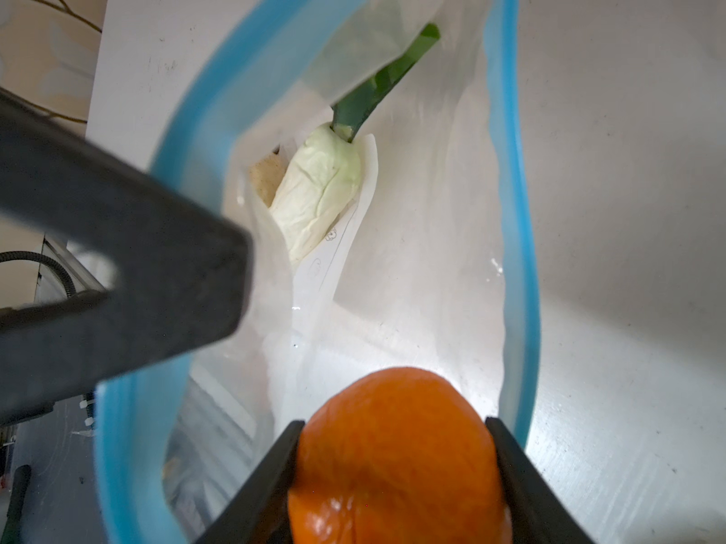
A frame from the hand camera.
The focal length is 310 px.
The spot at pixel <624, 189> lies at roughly 148mm from the camera.
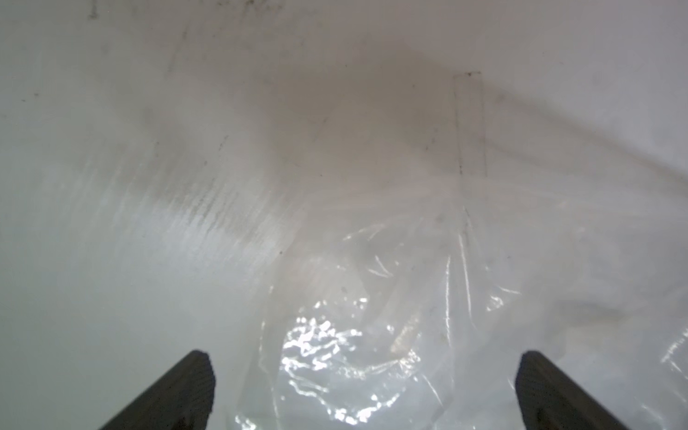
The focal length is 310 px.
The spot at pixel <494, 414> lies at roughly 187mm from the camera.
